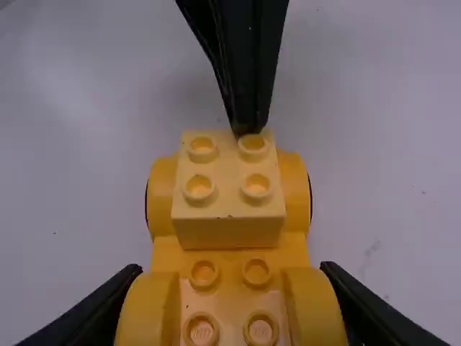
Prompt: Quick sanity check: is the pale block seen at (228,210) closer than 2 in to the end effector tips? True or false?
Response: true

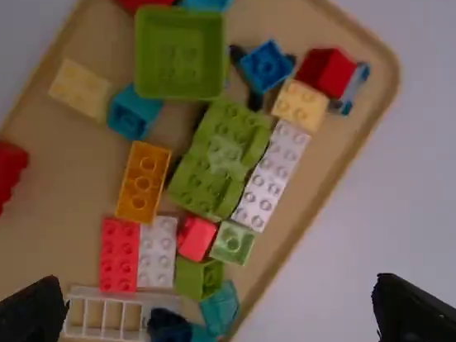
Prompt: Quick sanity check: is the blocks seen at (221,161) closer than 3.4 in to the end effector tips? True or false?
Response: false

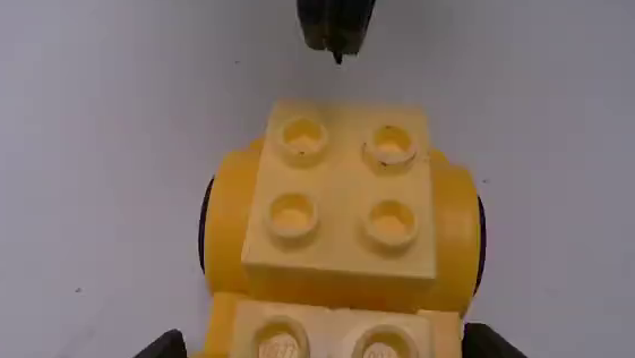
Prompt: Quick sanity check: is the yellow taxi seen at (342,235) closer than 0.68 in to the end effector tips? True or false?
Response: false

